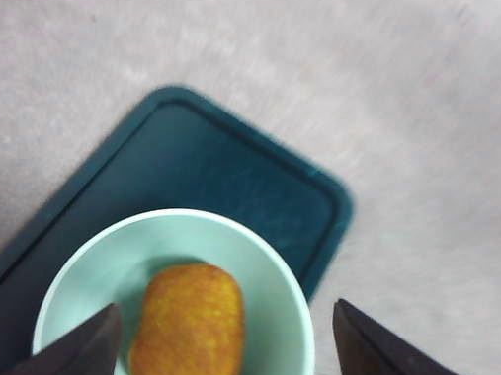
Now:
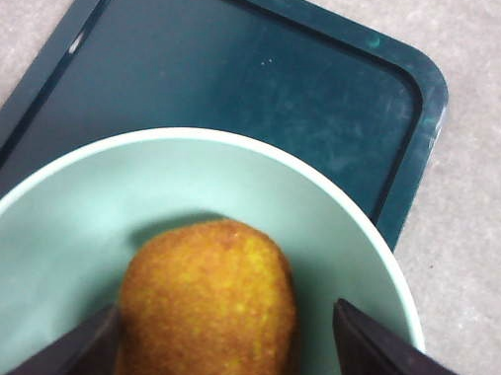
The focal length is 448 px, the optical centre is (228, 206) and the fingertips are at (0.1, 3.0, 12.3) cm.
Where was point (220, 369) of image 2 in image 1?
[204, 346]
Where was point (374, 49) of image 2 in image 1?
[312, 176]
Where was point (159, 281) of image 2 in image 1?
[172, 294]
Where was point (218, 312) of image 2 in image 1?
[205, 314]
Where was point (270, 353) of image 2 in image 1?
[233, 340]
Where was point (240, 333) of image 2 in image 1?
[216, 327]
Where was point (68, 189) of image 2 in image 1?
[118, 239]
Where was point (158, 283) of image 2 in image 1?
[171, 295]
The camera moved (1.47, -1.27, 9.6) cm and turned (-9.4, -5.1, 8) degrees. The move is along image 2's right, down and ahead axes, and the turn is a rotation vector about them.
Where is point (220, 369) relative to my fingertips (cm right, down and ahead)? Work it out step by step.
In image 1: (204, 346)
Lens distortion: small
Corrected for the turn = (204, 346) rotated by (9.4, 5.1, -8) degrees = (258, 268)
Disparity in y = 268 - 369 = -101 px
Pixels from centre = 268 - 206 = 62 px
Depth = (focal length × move down - pixels from centre × move ahead) / disparity = (448 × (-1.27) - 62 × 9.6) / (-101) = (-568.96 - 595.2) / (-101) = -1164.16 / (-101) = 11.5 cm
Right of the camera = (x - centre x) × depth / focal length = (220 - 228) × 11.5 / 448 = -0.2 cm
Down from the camera = (y - centre y) × depth / focal length = (369 - 206) × 11.5 / 448 = 4.2 cm
Offset = (right, down, depth) - fingertips = (-0.2, 4.2, 11.5) - (0.1, 3.0, 12.3) = (-0.3, 1.2, -0.8) cm
Between the fingers? yes
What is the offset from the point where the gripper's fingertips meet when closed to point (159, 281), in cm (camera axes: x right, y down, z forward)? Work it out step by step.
In image 1: (172, 294)
Lens distortion: small
Corrected for the turn = (172, 294) rotated by (9.4, 5.1, -8) degrees = (220, 223)
Disparity in x = 220 - 159 = 61 px
Pixels from centre = 220 - 228 = -8 px
Depth = (focal length × move right - pixels from centre × move ahead) / disparity = (448 × 1.47 - (-8) × 9.6) / 61 = (658.56 - (-76.8)) / 61 = 735.36 / 61 = 12.1 cm
Right of the camera = (x - centre x) × depth / focal length = (159 - 228) × 12.1 / 448 = -1.9 cm
Down from the camera = (y - centre y) × depth / focal length = (281 - 206) × 12.1 / 448 = 2.0 cm
Offset = (right, down, depth) - fingertips = (-1.9, 2.0, 12.1) - (0.1, 3.0, 12.3) = (-2.0, -1.0, -0.2) cm
Between the fingers? yes
